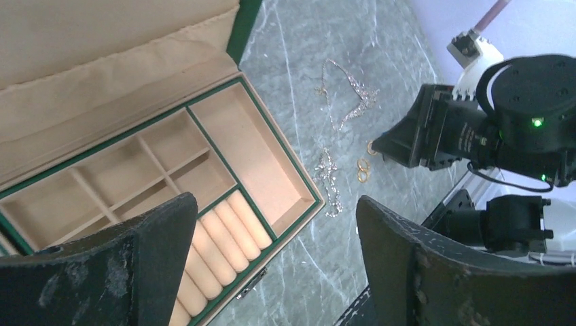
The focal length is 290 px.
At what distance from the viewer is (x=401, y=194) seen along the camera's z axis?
0.490 meters

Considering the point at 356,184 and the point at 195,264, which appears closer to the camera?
the point at 195,264

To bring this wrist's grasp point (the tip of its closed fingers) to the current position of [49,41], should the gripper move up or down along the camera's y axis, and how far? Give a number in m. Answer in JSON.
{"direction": "up", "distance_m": 0.083}

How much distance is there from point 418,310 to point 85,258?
85 millimetres

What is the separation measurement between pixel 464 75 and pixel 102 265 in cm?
36.6

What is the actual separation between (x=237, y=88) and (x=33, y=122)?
0.166 metres

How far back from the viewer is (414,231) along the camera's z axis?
0.095 metres

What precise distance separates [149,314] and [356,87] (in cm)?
45.1

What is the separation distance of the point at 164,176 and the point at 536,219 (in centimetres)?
48.6

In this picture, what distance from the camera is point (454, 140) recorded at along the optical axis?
1.071 feet

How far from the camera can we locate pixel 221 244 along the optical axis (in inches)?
10.13

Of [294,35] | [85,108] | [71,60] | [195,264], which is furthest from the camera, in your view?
[294,35]

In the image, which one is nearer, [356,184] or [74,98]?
[74,98]

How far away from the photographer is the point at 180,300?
0.761 ft

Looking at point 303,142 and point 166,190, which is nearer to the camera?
point 166,190

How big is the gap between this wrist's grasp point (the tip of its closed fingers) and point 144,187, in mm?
138

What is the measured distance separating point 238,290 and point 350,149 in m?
0.272

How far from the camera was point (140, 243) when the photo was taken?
0.091 m

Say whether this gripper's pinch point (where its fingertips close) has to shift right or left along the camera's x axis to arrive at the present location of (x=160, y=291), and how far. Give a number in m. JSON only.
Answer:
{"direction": "left", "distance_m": 0.040}

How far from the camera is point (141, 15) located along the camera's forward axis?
18.2 cm

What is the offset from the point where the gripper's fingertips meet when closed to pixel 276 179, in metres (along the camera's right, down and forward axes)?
(-0.005, -0.002, 0.168)

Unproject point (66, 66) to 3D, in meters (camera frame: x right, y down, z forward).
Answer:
(-0.133, -0.059, 0.174)

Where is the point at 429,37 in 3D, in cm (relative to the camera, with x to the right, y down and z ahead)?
(32.0, -28.7, 65.2)

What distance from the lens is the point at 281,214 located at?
0.312 meters

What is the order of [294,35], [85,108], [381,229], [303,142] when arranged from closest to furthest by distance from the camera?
[381,229] → [85,108] → [303,142] → [294,35]

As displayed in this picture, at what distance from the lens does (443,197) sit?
558 millimetres

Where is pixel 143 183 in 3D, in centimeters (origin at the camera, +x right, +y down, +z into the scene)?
(-11.9, 1.6, 24.2)
